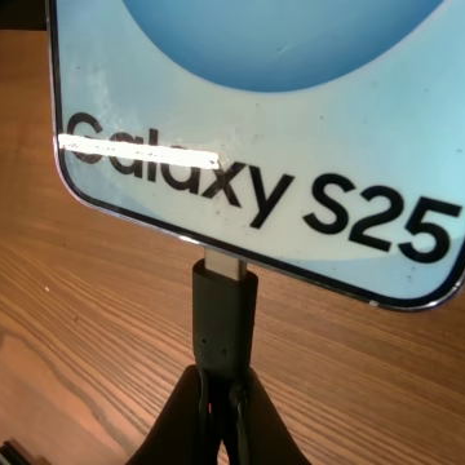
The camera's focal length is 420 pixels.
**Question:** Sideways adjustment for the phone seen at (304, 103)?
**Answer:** right 0.4 inches

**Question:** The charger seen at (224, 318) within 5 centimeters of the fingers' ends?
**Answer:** yes

